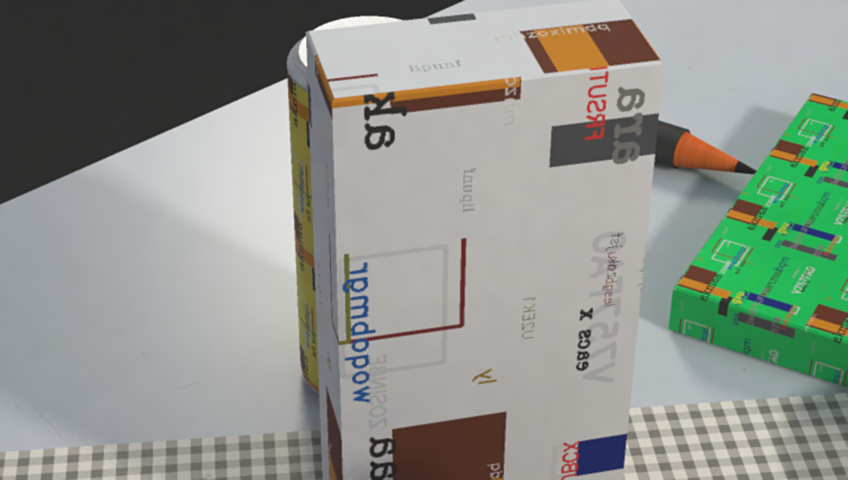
the spot at pixel (589,176) observed depth: 48.7 cm
the spot at pixel (232,27) camera range: 214.0 cm
the spot at pixel (454,280) depth value: 49.7 cm
viewer distance to the spot at pixel (705,74): 81.5 cm
depth of the spot at pixel (278,105): 79.0 cm
the spot at pixel (810,115) depth: 74.5 cm
depth at the spot at pixel (29,448): 60.2 cm
spatial distance the spot at pixel (232,27) to the spot at pixel (278,105): 137.5 cm
